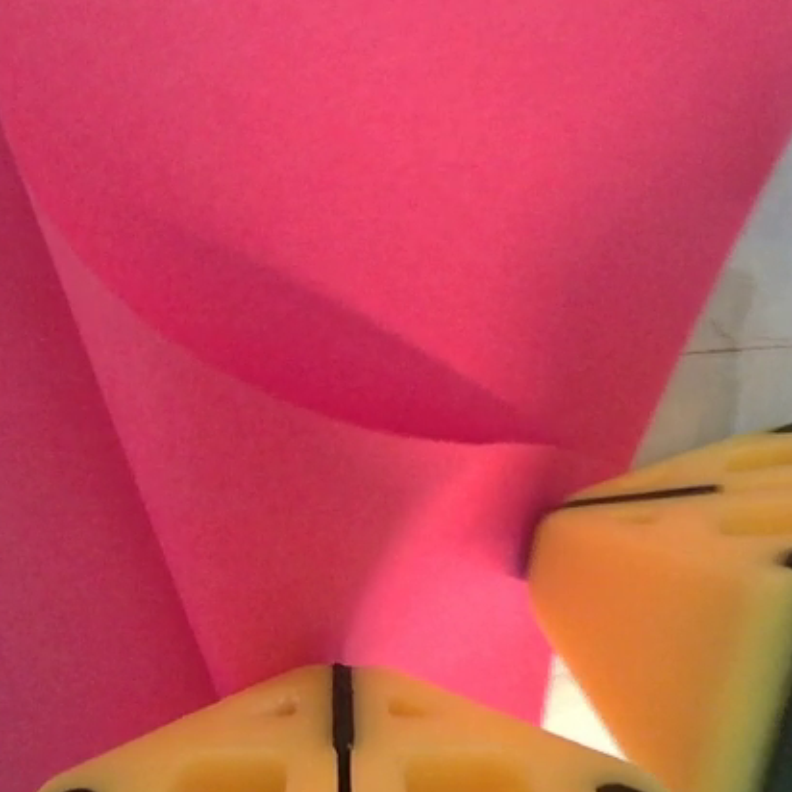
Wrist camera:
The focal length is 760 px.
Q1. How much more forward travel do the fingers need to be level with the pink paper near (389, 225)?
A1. Ignoring sideways offset, the pink paper near (389, 225) is ahead of the fingertips along the gripper's pointing direction by 12 millimetres.

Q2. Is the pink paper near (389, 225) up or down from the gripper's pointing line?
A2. For pointing at the pink paper near (389, 225), the required vertical shift in the end effector's frame is up.

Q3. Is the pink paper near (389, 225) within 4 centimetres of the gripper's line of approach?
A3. No.

